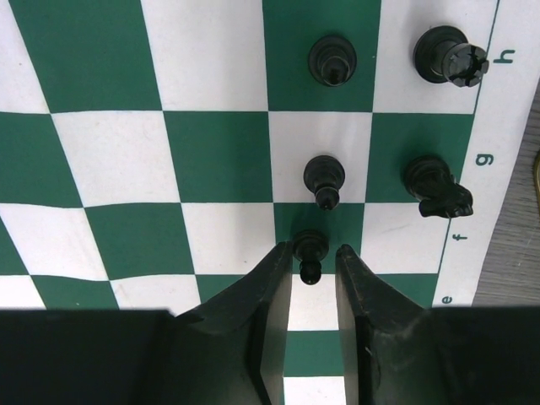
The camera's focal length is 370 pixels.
A grasp on the black pawn near column 324, row 173 requires a jaw opening of about 1.5 centimetres.
Measured from the camera, the board near column 153, row 116 is 12.8 centimetres away.
